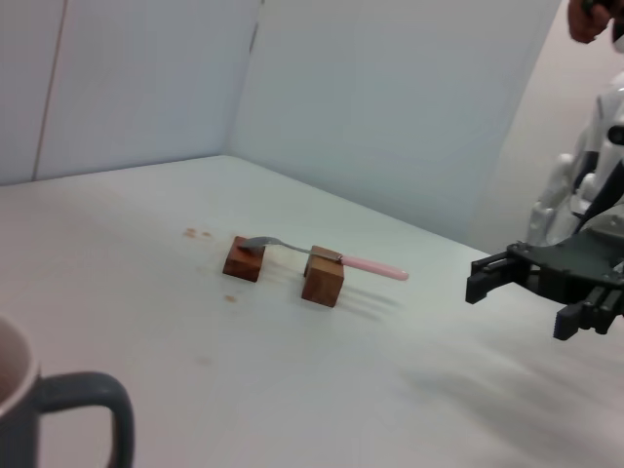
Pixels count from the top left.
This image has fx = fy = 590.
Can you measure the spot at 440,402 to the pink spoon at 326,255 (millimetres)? around 166 millimetres
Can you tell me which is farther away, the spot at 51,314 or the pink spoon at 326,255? the pink spoon at 326,255
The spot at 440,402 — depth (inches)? around 16.1 inches
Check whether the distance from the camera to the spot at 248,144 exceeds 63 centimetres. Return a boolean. true
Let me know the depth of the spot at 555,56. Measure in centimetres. around 201.3 centimetres
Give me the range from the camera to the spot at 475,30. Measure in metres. around 0.805 metres
